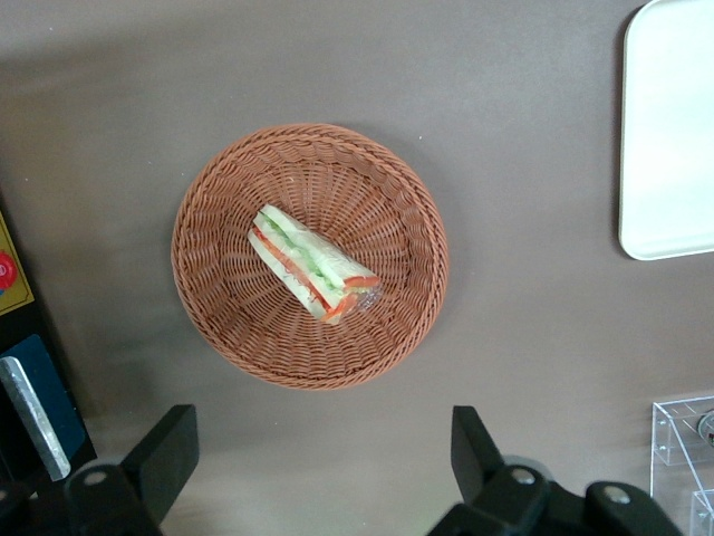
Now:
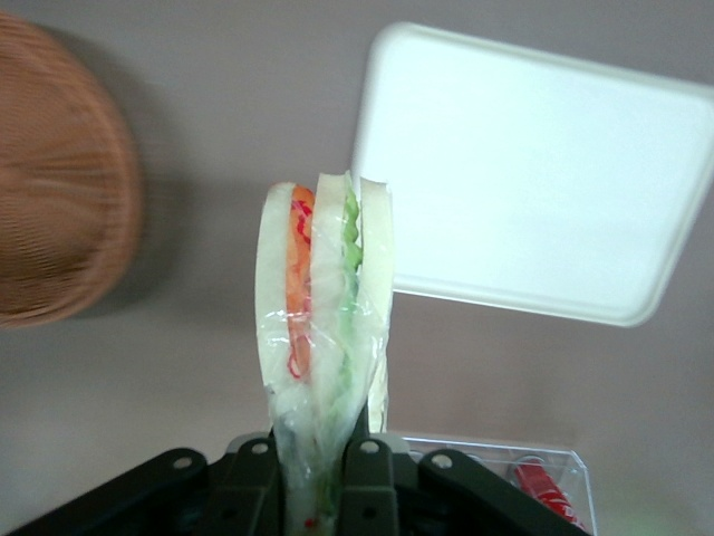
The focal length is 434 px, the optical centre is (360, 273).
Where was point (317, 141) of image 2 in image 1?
[578, 138]
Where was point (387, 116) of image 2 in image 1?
[645, 92]
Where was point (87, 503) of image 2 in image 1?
on the gripper
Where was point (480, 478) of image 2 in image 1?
on the gripper
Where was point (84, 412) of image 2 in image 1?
[400, 443]
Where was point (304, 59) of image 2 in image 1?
[555, 69]
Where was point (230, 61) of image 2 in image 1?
[488, 95]
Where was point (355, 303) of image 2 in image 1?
out of view
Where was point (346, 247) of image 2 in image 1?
out of view
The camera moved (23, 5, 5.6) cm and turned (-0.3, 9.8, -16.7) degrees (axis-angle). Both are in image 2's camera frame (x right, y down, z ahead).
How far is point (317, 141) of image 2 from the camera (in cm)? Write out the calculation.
In image 1: (578, 138)
Lens distortion: small
Corrected for the turn = (578, 138) rotated by (0.3, -9.8, 16.7) degrees = (520, 199)
Parallax in x = 520 - 317 = 203 px
Pixels from centre = 520 - 360 = 160 px
Depth = (focal length * move right - pixels from centre * move ahead) / parallax = (434 * 23 - 160 * 5.6) / 203 = (9982 - 896) / 203 = 9086 / 203 = 44.8 cm
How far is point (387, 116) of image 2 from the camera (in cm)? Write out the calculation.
In image 1: (645, 92)
Lens distortion: small
Corrected for the turn = (645, 92) rotated by (0.3, -9.8, 16.7) degrees = (585, 178)
Parallax in x = 585 - 387 = 198 px
Pixels from centre = 585 - 360 = 225 px
Depth = (focal length * move right - pixels from centre * move ahead) / parallax = (434 * 23 - 225 * 5.6) / 198 = (9982 - 1260) / 198 = 8722 / 198 = 44.1 cm
